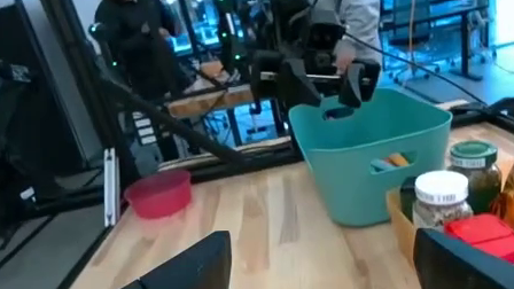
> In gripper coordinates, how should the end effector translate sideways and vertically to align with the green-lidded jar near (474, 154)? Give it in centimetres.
16.9 centimeters to the right / 4.5 centimeters down
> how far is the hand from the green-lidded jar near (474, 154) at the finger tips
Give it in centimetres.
31.8 centimeters
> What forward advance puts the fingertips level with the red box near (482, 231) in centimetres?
17.3 centimeters
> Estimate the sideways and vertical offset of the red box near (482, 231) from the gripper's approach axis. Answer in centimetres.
14.0 centimeters to the right / 8.3 centimeters down
